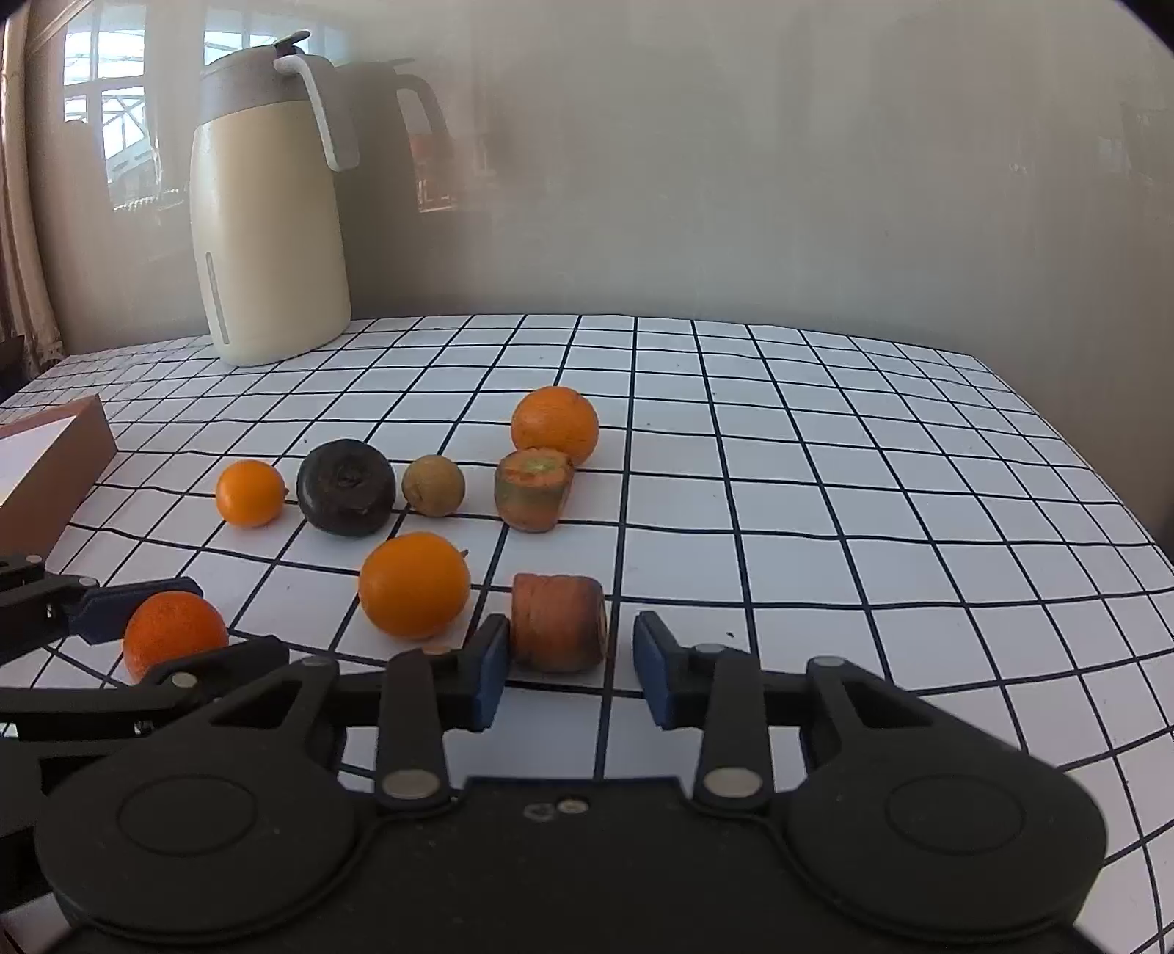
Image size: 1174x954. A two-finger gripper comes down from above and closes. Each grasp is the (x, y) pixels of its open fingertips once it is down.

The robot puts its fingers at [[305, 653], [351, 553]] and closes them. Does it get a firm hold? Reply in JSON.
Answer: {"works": false, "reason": "misses"}

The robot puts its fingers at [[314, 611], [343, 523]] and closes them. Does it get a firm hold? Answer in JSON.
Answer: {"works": false, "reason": "misses"}

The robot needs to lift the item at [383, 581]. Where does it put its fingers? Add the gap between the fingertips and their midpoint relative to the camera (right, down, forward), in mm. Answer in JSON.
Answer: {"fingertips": [[324, 634], [499, 558]], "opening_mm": 69, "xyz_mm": [-55, 34, 182]}

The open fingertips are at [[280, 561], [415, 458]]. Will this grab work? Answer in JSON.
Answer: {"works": true}

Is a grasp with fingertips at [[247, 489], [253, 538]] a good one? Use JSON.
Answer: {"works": true}

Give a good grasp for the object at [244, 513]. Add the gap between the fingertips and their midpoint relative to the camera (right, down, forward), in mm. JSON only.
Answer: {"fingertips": [[226, 556], [286, 471]], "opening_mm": 64, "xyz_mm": [-146, 5, 224]}

